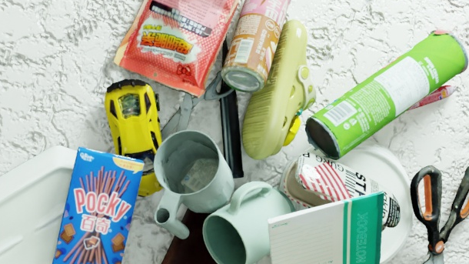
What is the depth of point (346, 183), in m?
0.899
